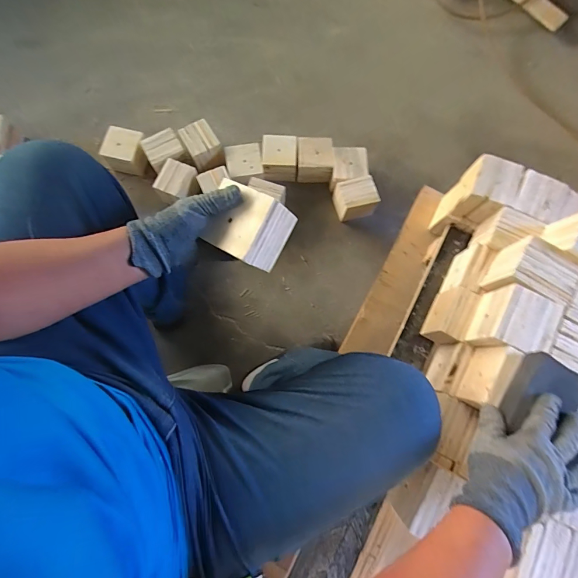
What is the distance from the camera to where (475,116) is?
1.062 meters

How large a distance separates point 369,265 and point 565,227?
0.468 m

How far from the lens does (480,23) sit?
120.3 cm

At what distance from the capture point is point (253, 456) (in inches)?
17.02

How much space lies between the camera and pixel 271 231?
18.46 inches

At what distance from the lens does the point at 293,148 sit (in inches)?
37.89

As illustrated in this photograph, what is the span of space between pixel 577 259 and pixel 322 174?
62.4cm

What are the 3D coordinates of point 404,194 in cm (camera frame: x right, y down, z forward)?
(33.6, -27.7, 101.8)

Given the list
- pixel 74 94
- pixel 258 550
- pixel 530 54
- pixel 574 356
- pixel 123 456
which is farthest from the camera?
pixel 530 54

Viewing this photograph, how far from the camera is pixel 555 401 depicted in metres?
0.444

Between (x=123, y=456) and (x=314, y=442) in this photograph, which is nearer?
(x=123, y=456)

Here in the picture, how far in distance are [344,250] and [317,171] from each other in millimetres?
233

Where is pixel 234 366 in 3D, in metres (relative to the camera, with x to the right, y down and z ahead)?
(-0.138, 0.199, 0.891)

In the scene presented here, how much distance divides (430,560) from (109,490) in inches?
11.75

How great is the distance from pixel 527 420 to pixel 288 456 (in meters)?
0.295

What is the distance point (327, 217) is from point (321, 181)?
0.106 metres

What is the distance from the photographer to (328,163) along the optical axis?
955 millimetres

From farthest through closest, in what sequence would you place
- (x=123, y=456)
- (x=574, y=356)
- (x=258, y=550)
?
1. (x=574, y=356)
2. (x=258, y=550)
3. (x=123, y=456)

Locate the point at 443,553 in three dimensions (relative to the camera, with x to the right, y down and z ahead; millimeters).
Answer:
(147, 253, 333)

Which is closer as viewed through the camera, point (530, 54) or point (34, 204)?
point (34, 204)

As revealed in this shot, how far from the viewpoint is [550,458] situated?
388 millimetres

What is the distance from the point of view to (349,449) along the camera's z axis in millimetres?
421

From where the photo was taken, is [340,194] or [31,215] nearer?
[31,215]
